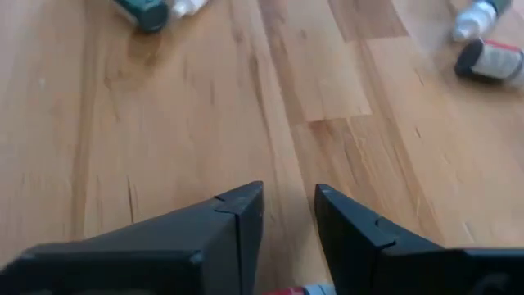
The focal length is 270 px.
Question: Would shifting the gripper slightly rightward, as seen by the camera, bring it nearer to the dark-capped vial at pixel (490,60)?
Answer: yes

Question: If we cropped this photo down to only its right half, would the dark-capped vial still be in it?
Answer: yes

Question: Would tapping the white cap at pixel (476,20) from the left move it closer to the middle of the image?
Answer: no

